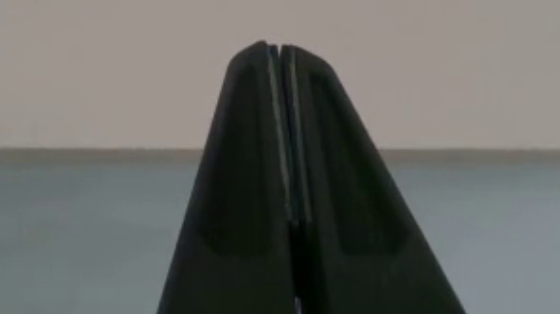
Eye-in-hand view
[request] How far is pixel (x=157, y=84) from pixel (x=76, y=282) in centimeters?
[reply] Roughly 25.5 cm.
[request] Find the distance between pixel (x=513, y=195) and the camera. Measure in centimeters.
[reply] Roughly 40.7 cm.
[request] how far away is pixel (x=69, y=218) from the camera in this shot
Measure in centimeters.
[reply] Roughly 44.1 cm.
[request] I want to know how far pixel (x=146, y=227) is from the camera. Measure in centimeters.
[reply] Roughly 46.2 cm.
[request] Determine whether pixel (x=63, y=214) is positioned farther from the camera than pixel (x=76, y=282).
[reply] No.
[request] Please determine how far apart pixel (x=513, y=195) and pixel (x=146, y=227) are. Measure in centimeters.
[reply] Roughly 25.4 cm.
[request] 84 cm — is pixel (x=157, y=84) closer than that to the camera?
[reply] Yes.
[request] How distant is pixel (x=69, y=218) from pixel (x=63, y=214) in centimeters?
[reply] Roughly 0.6 cm.
